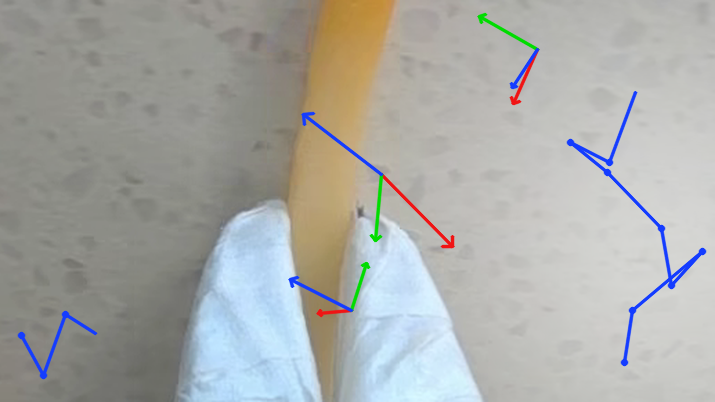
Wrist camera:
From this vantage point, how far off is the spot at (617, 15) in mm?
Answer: 105
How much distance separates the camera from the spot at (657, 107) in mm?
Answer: 111
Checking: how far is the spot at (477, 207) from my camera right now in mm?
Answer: 114
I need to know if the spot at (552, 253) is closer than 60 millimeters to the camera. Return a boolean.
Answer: false
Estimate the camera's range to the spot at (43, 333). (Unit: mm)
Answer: 123
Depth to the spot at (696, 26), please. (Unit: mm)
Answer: 107
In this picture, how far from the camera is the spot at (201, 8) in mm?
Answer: 104
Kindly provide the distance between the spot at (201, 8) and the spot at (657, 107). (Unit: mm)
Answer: 54
